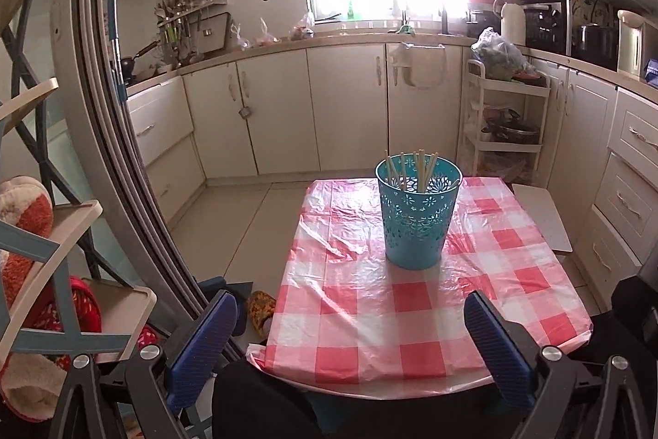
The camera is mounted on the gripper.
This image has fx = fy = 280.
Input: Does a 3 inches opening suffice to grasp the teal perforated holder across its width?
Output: no
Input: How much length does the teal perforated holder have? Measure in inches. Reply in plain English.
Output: I'd say 7.6 inches.
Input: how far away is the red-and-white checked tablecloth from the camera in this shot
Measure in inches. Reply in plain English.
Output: Looks like 14.6 inches.
